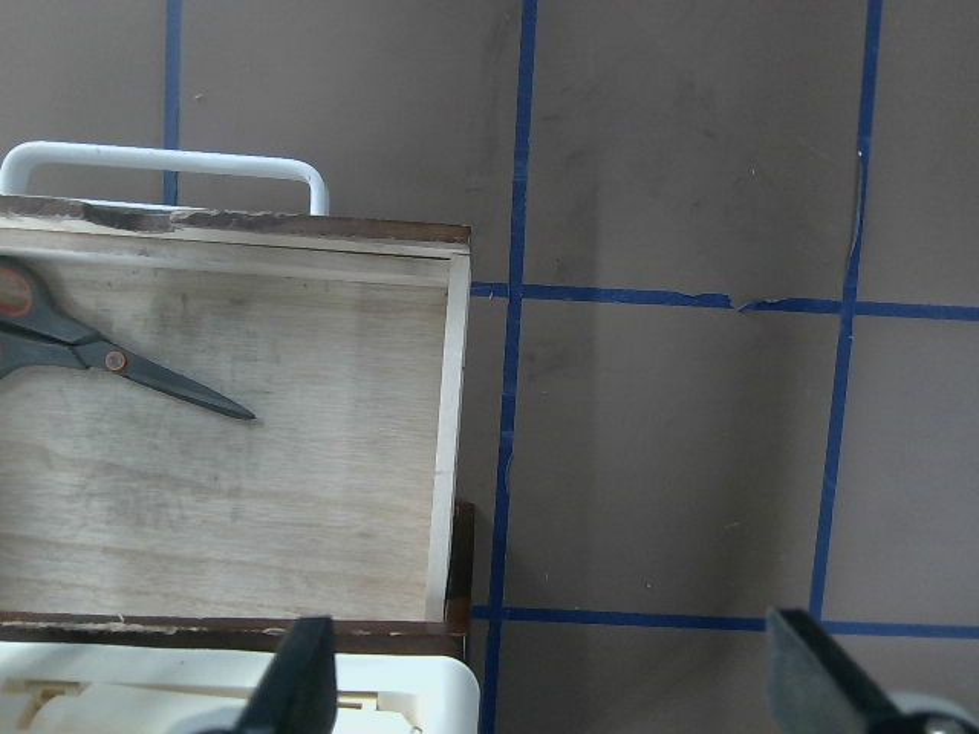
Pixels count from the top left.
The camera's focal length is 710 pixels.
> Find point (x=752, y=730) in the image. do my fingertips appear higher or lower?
higher
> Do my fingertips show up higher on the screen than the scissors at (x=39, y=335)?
no
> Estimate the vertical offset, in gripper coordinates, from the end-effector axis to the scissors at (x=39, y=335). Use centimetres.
up 5.3
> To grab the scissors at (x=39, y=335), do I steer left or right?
left
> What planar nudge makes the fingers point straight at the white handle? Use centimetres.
left 24.5, up 14.6
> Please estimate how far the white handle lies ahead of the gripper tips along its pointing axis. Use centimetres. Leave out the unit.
21.0
